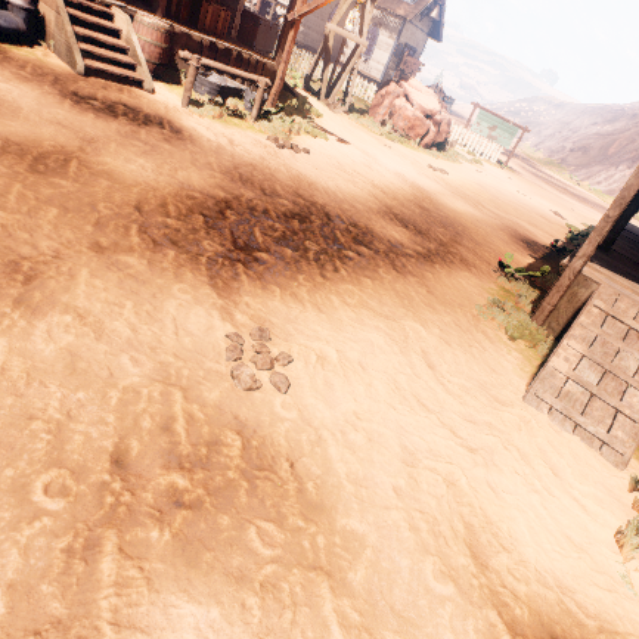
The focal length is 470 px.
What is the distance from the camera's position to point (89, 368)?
2.96 meters

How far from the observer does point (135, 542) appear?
2.20 metres

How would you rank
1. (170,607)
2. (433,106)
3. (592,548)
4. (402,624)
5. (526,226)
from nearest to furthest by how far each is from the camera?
(170,607)
(402,624)
(592,548)
(526,226)
(433,106)

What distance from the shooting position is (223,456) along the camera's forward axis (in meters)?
2.75

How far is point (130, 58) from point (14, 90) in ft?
10.8

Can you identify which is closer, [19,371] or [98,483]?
[98,483]

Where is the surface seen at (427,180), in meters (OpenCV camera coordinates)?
(3.00, -3.79, 12.72)

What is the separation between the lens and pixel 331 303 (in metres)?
4.77

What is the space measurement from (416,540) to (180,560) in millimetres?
1306

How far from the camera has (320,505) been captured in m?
2.68

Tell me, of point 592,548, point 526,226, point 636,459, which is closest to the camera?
point 592,548

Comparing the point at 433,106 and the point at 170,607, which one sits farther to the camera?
the point at 433,106

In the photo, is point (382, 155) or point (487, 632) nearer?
point (487, 632)

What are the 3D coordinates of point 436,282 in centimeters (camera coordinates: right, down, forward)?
(164, -51, 640)

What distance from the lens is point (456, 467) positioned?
10.9ft

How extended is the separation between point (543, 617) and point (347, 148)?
37.2 feet

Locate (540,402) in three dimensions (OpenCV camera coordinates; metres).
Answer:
(2.23, 0.83, 4.52)

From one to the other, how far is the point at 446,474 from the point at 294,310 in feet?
6.47

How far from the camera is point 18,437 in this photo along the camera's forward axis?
2.45 metres

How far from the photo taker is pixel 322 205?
7.32 metres

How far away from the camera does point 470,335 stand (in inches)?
210

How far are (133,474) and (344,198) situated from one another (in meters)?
6.49

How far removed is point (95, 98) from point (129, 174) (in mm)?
2811
